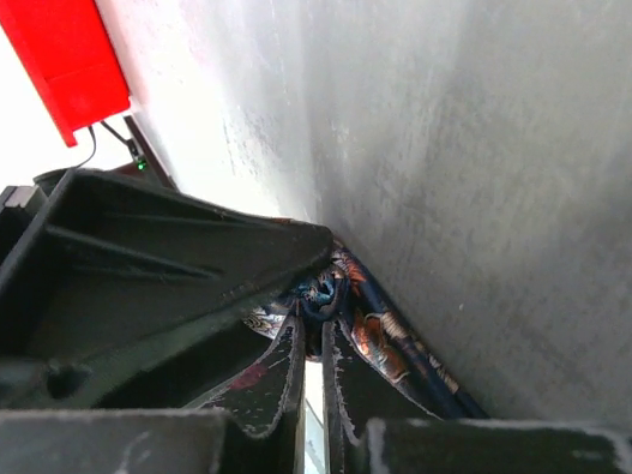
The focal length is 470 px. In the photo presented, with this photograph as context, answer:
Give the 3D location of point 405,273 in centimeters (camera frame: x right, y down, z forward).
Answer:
(2.3, 0.9, 11.9)

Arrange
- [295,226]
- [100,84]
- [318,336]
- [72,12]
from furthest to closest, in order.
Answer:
[100,84] → [72,12] → [295,226] → [318,336]

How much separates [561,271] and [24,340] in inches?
4.89

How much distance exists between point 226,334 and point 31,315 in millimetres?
56

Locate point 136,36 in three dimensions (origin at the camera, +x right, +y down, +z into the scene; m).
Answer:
(-0.120, -0.134, 0.322)

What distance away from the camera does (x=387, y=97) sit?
94mm

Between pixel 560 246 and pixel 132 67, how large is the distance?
1.354 feet

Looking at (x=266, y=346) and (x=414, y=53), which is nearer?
(x=414, y=53)

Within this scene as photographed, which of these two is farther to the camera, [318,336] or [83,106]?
[83,106]

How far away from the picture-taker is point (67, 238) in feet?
0.44

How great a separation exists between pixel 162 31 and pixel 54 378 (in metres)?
0.20

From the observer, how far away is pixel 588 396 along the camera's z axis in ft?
0.25

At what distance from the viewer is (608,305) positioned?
0.07m

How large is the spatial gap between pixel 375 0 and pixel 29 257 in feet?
0.35

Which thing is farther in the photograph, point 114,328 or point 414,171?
point 114,328

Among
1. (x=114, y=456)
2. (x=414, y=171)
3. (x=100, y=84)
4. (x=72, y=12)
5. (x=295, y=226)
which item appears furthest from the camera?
(x=100, y=84)

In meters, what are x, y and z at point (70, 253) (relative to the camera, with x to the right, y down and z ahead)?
(-0.071, 0.005, 0.136)

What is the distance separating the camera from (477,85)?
72 millimetres

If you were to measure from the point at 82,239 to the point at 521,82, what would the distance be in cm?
11.9

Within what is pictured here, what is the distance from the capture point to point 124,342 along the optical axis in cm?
11.9

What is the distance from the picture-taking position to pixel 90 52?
449 mm

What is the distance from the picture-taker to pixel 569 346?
77 mm

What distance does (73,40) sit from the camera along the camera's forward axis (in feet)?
1.43
